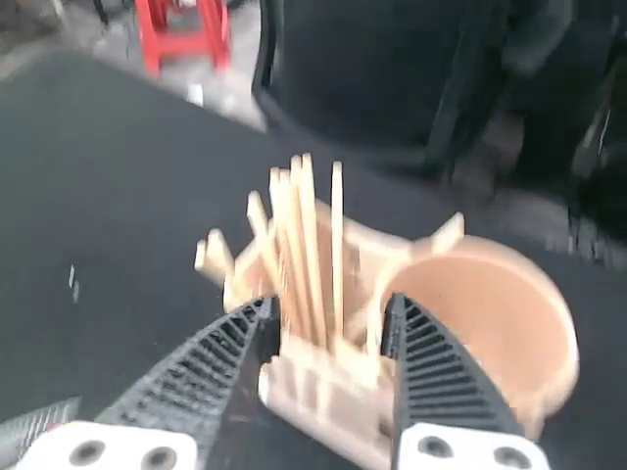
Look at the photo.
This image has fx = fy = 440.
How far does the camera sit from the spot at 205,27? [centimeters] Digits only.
155.4
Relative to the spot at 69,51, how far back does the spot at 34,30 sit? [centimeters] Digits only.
110.9
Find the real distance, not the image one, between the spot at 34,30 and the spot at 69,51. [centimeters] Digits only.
142.5
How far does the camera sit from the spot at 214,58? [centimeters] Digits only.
161.8
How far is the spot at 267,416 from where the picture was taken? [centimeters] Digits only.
32.5
